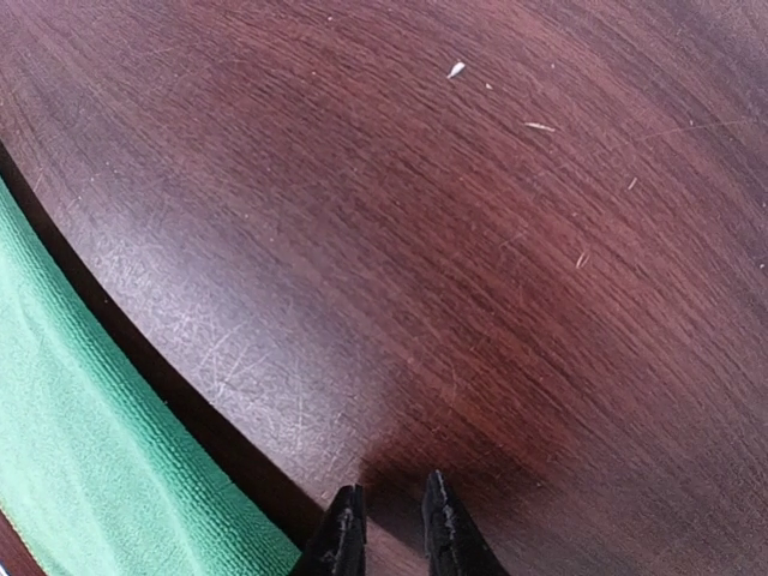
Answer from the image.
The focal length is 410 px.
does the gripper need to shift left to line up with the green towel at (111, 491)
Yes
